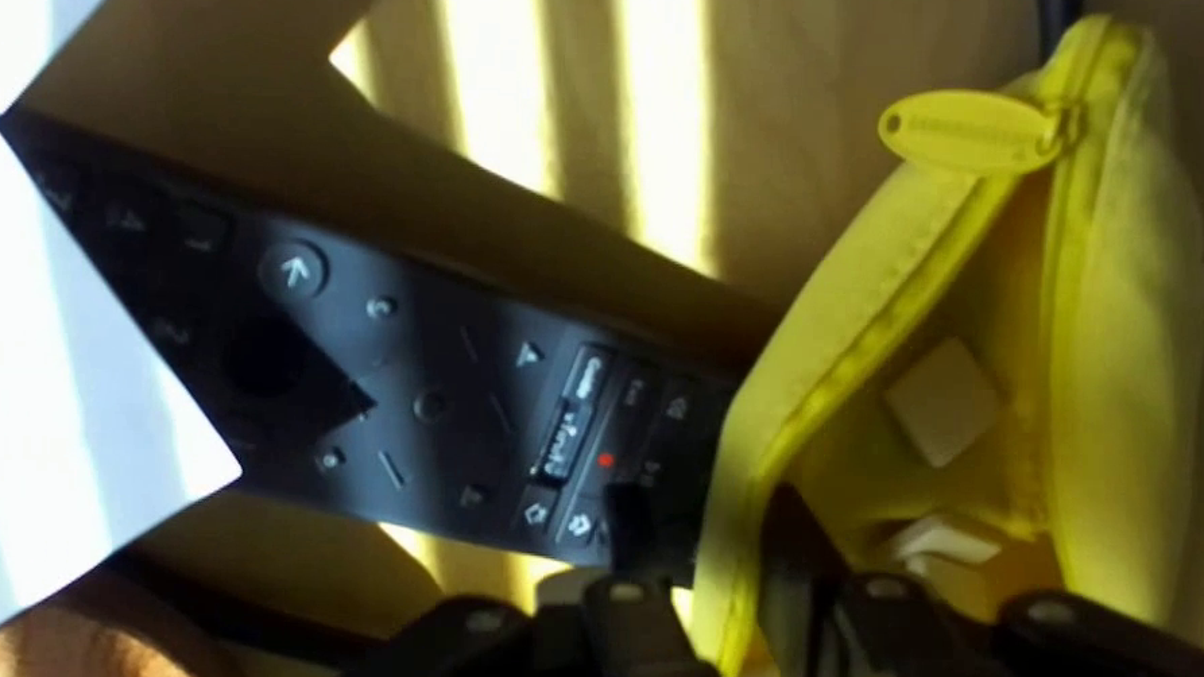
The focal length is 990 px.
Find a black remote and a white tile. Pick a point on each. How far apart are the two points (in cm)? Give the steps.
Black remote: at (426, 383), depth ≈ 15.8 cm
White tile: at (944, 401), depth ≈ 17.2 cm
Offset across the image ≈ 8.8 cm
Depth offset = 17.2 - 15.8 = 1.4 cm
Total distance = √(offset across the image² + depth offset²) = √(8.8² + 1.4²) = 8.9 cm
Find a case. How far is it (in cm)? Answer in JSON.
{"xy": [1134, 341], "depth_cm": 15.6}
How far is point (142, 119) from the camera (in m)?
0.155
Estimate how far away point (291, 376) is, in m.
0.149
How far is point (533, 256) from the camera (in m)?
0.177
